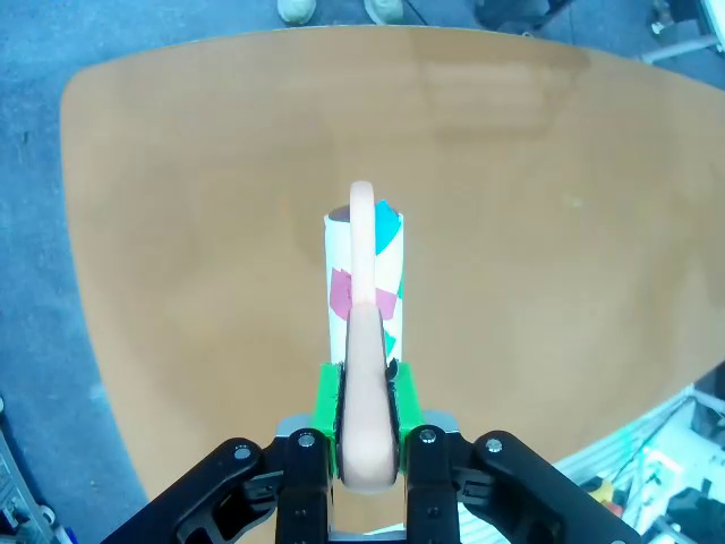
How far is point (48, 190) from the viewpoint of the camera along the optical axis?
0.96 meters

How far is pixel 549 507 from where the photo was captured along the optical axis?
0.08m

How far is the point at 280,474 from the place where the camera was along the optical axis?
10.1 cm

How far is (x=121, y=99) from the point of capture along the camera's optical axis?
0.33 m

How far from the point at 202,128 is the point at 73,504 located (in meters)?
1.48

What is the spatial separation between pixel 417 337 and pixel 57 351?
116.0cm

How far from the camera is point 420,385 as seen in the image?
0.45m

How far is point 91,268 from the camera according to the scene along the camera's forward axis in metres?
0.35

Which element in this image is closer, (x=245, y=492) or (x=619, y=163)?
(x=245, y=492)

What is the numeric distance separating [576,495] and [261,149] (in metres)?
0.38

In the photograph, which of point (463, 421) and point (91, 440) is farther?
point (91, 440)

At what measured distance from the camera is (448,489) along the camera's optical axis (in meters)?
0.09

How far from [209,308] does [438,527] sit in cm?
34.8

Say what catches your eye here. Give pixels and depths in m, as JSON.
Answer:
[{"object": "table", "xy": [544, 227], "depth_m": 0.463}, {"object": "lint roller", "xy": [363, 285], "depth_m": 0.167}]

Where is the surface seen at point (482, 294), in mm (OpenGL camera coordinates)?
(137, -17, -452)

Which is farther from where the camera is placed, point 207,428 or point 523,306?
point 523,306

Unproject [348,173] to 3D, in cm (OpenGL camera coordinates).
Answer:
(-1.3, 10.4, -40.0)

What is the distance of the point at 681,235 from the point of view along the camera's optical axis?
54.1 cm
